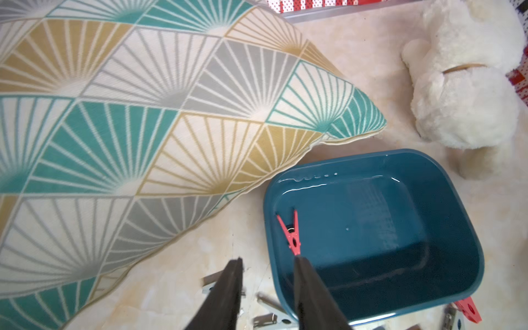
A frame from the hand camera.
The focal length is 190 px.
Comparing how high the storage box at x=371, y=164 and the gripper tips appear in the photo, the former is higher.
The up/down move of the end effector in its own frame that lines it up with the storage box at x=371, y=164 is 3.5 centimeters down.
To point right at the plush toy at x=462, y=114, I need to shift 26.0 centimeters right and 3.2 centimeters up.
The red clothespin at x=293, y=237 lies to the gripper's right.
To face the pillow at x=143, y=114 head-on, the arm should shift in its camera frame up.
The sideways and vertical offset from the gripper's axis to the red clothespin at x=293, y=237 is 3.8 centimeters right and 11.5 centimeters down.
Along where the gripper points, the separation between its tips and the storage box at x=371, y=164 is 17.6 centimeters.
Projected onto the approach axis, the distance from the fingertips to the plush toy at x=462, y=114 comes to 18.2 centimeters.
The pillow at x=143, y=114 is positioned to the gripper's left.
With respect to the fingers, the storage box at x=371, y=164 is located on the right.
